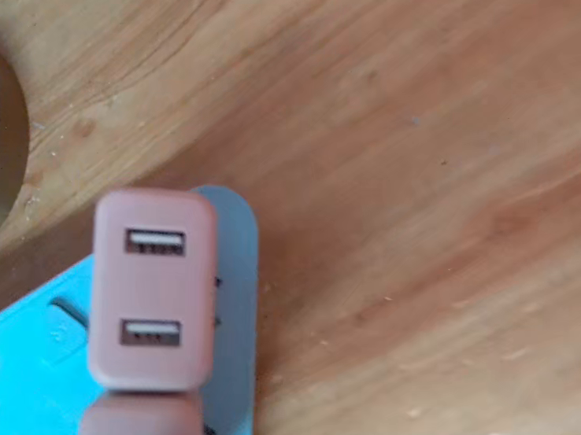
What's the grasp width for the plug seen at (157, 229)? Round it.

3 cm

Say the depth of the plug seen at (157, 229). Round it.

12 cm

